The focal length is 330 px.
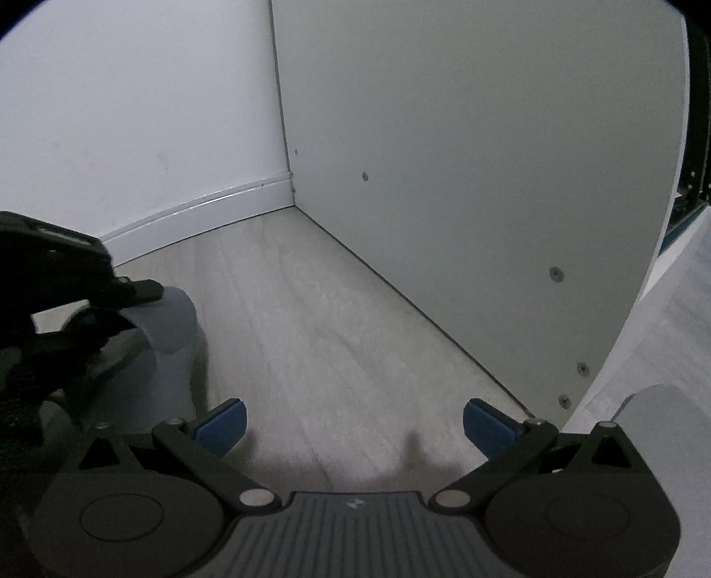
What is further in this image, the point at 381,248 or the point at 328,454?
the point at 381,248

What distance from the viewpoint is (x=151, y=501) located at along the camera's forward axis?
0.149ft

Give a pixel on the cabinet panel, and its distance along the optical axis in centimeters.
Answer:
[467,178], 21.0 centimeters

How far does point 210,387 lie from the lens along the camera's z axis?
0.253 m

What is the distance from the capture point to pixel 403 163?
271 millimetres

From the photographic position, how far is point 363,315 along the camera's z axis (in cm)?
32.4

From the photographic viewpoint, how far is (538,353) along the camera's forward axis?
19.6 centimetres

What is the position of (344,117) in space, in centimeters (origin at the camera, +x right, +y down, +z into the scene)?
(-2.1, -21.7, 32.7)

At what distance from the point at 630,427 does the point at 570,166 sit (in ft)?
0.633

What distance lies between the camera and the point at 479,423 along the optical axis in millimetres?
107

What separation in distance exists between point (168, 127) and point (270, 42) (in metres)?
0.227

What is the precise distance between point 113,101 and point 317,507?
60.8cm

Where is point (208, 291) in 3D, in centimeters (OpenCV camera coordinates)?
(-19.1, -2.5, 38.1)

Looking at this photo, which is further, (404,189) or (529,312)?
(404,189)

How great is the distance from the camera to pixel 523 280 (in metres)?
0.194

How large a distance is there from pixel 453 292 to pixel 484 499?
225 millimetres

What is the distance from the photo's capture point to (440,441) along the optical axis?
0.201 meters

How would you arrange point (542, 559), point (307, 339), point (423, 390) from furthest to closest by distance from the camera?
1. point (307, 339)
2. point (423, 390)
3. point (542, 559)
